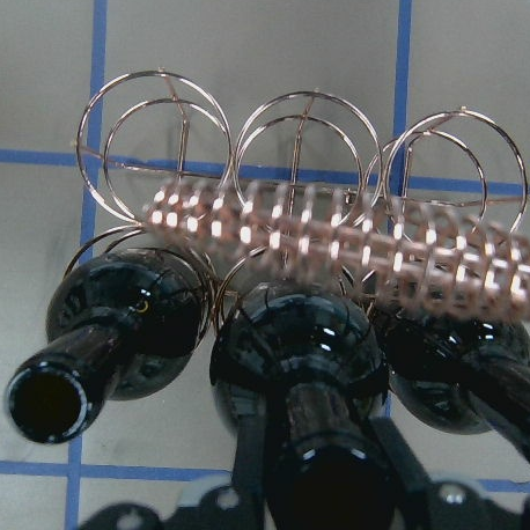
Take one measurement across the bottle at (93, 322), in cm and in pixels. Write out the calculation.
Actual size ≈ 6.5 cm
Edges: (68, 276), (135, 397)
Apparent size = √((135 - 68)² + (397 - 276)²) = 138 px
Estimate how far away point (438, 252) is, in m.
0.095
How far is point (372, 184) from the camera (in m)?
0.417
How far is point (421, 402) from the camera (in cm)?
26.2
